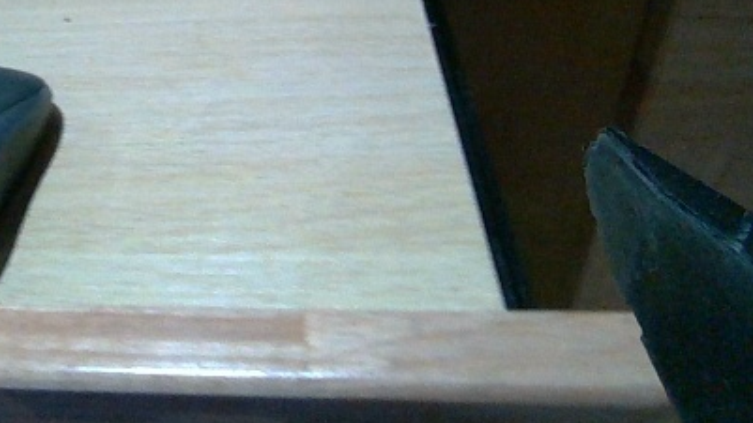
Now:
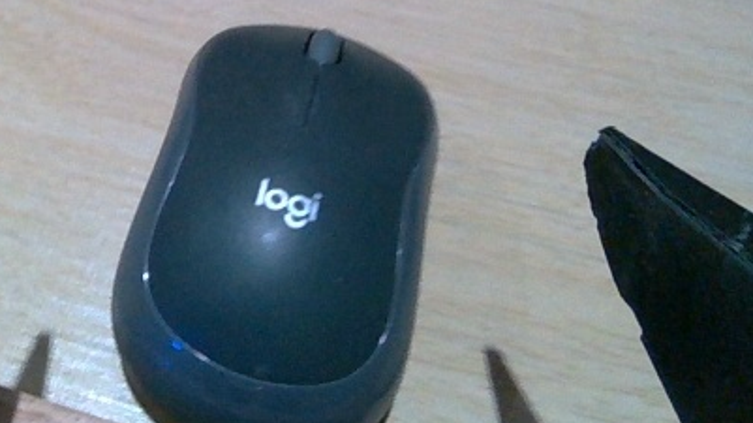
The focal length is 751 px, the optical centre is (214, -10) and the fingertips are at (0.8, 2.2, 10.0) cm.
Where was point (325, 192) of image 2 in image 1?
out of view
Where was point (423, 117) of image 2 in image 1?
[29, 92]
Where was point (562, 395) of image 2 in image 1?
[118, 245]
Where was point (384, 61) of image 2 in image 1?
[15, 71]
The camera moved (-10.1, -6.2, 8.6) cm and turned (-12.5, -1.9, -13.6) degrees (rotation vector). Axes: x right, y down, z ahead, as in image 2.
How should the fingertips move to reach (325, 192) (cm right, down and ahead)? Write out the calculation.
Match in image 1: out of view, so can't triangulate
Depth ≈ 13.7 cm
Right of the camera = (x − centre x) × depth ÷ focal length = (325 − 214) × 13.7 ÷ 751 = 2.0 cm
Down from the camera = (y − centre y) × depth ÷ focal length = (192 − (-10)) × 13.7 ÷ 751 = 3.7 cm
From the fingertips = (right, down, depth) − fingertips = (2.0, 3.7, 13.7) − (0.8, 2.2, 10.0) = (1.2, 1.5, 3.7) cm
Is that point where the fingertips would close? no
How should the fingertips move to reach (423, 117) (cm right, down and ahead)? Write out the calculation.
Match in image 1: (29, 92)
Lens distortion: small
Without the rotation = (29, 92) rotated by (12.5, 1.9, 13.6) degrees = (56, -114)
Disparity in x = 56 − 423 = -367 px
Pixels from centre = 56 − 214 = -158 px
Depth = (focal length × move right − pixels from centre × move ahead) ÷ disparity = (751 × (-10.1) − (-158) × 8.6) ÷ (-367) = (-7585.1 − (-1358.8)) ÷ (-367) = -6226.3 ÷ (-367) = 17.0 cm
Right of the camera = (x − centre x) × depth ÷ focal length = (423 − 214) × 17.0 ÷ 751 = 4.7 cm
Down from the camera = (y − centre y) × depth ÷ focal length = (117 − (-10)) × 17.0 ÷ 751 = 2.9 cm
From the fingertips = (right, down, depth) − fingertips = (4.7, 2.9, 17.0) − (0.8, 2.2, 10.0) = (3.9, 0.7, 7.0) cm
Is that point where the fingertips would close? no
